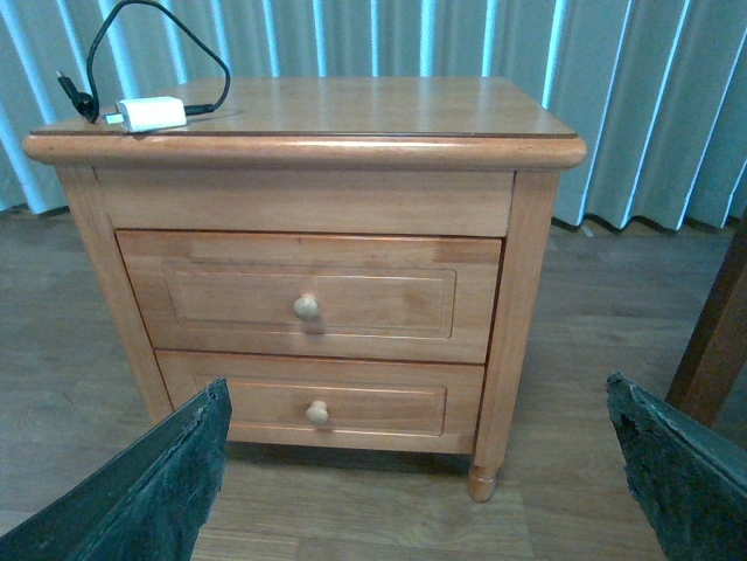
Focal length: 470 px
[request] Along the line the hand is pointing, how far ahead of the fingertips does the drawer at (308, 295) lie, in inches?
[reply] The drawer at (308, 295): 12.8 in.
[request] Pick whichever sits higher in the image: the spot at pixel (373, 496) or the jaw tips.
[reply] The jaw tips are higher in the image.
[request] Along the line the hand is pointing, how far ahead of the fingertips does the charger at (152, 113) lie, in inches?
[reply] The charger at (152, 113): 12.8 in.
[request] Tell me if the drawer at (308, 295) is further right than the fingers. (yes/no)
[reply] no
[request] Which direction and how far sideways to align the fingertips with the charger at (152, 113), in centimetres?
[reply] About 19.3 cm to the left.
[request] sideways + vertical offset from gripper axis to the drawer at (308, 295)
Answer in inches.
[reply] Go 3.0 in to the left and 6.8 in down.
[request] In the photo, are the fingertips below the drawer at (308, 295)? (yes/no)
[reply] Yes.
